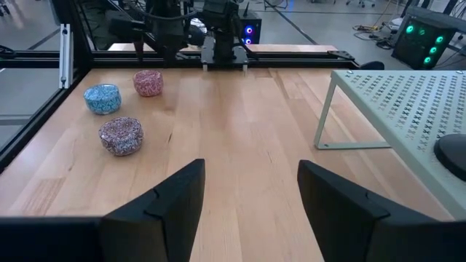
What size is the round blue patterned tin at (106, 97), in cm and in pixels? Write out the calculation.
Actual span ≈ 5.9 cm
Opposite edges: (87, 104), (118, 94)
Apparent span = sqrt((118 - 87)^2 + (104 - 94)^2) = 33 px
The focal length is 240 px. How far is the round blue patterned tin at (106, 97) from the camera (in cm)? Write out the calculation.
Depth = focal length * actual span / apparent span = 240 * 5.9 / 33 = 42.9 cm
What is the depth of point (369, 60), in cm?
291.4
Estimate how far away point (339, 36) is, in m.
3.601
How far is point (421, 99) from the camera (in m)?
0.282
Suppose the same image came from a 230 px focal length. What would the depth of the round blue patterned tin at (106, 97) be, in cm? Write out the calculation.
Depth = focal length * actual span / apparent span = 230 * 5.9 / 33 = 41.1 cm
